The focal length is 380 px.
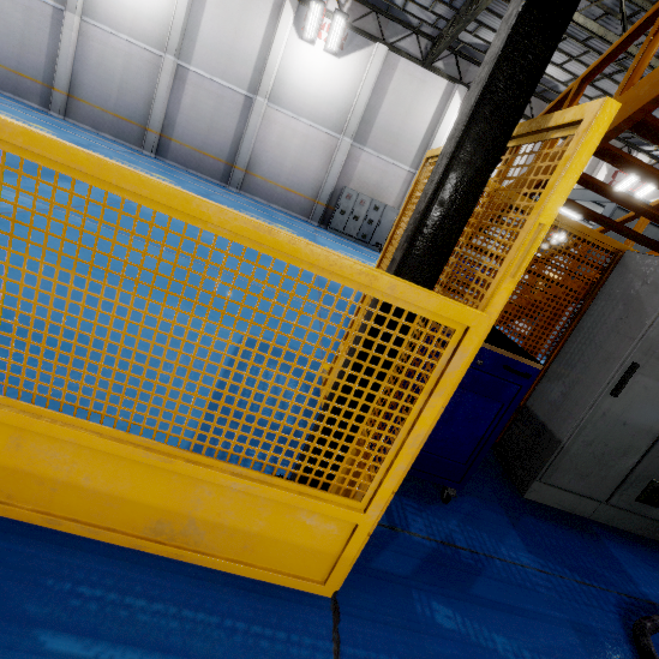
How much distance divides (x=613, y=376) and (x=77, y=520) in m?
3.52

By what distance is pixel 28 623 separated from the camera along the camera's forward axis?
1.32 meters

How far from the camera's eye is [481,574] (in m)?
2.35

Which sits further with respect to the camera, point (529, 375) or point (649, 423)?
point (649, 423)

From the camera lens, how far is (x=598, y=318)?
127 inches

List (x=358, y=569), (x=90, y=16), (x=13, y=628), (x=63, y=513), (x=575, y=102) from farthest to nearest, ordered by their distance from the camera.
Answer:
(x=90, y=16) → (x=575, y=102) → (x=358, y=569) → (x=63, y=513) → (x=13, y=628)

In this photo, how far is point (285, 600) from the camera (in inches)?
68.2

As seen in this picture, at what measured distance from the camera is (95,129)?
17030 mm

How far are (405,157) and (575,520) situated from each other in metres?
17.6

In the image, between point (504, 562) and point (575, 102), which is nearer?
point (504, 562)

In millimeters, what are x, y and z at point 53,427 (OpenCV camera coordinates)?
(-1035, 367, 1446)

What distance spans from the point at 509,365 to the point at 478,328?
1248mm

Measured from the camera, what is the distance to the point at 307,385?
3624 mm

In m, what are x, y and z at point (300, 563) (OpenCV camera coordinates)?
(-0.13, 1.07, 1.78)

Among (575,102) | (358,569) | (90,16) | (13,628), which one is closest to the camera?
(13,628)

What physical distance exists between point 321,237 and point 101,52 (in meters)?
12.3

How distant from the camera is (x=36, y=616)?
1.35m

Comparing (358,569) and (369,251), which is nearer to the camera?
(358,569)

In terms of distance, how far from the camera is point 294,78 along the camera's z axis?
1663 centimetres

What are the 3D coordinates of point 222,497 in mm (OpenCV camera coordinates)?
(-449, 704, 1625)

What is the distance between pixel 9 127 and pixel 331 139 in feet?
60.4

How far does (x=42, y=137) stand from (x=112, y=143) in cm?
1831

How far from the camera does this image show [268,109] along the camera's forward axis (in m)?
17.0
